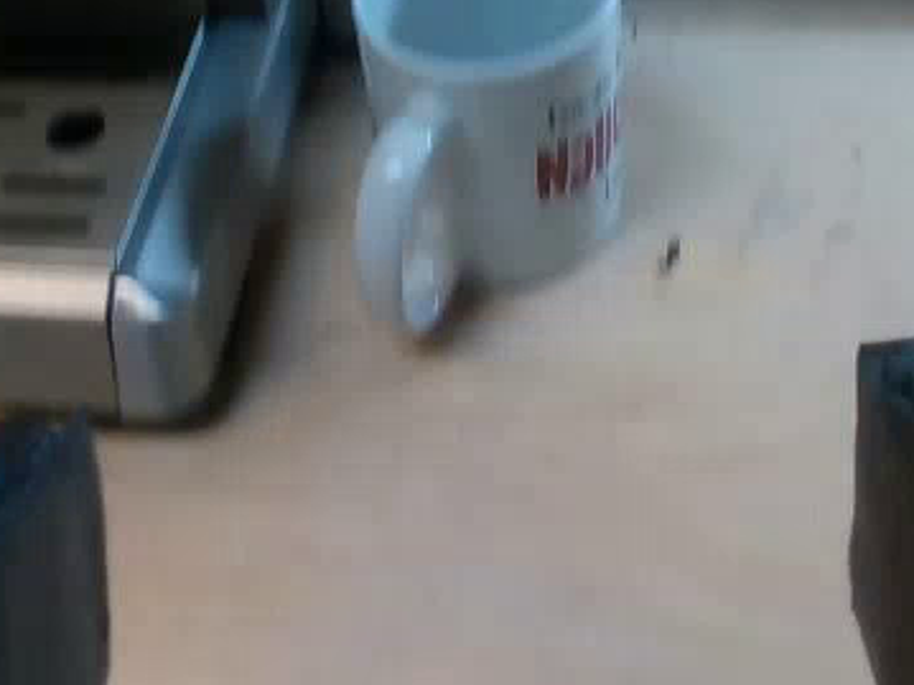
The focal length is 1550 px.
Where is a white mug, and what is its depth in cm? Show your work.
Location: (490, 3)
Edge pixels: (379, 120), (621, 117)
Apparent size = √((621 - 379)² + (120 - 117)²) = 242 px
True size ≈ 7.6 cm
Depth = focal length × true size / apparent size = 1550 × 7.6 / 242 = 48.7 cm
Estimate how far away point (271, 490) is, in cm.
46.3
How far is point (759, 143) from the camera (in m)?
0.544
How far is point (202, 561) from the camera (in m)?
0.449
